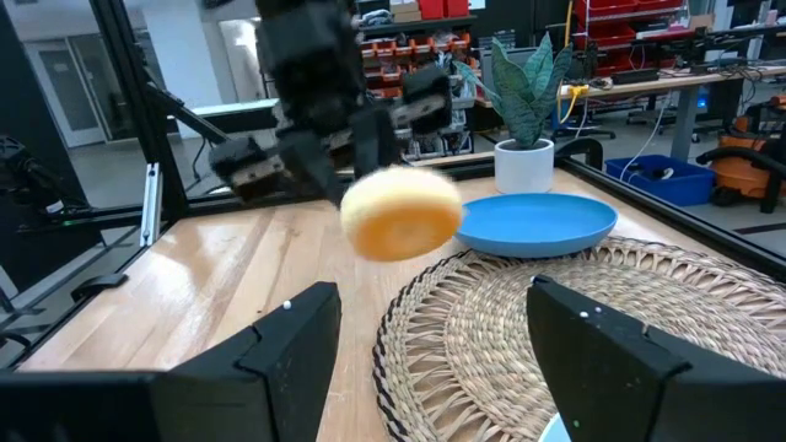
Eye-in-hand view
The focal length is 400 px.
Q1. Tell me the sideways distance I'd have to cover to line up with the plate at x=520, y=225. (in centimeters)
A1. Right by 15.0 cm.

Q2. How far forward until the jaws are level with the plate at x=520, y=225 (centimeters)?
A2. Approximately 38.6 cm.

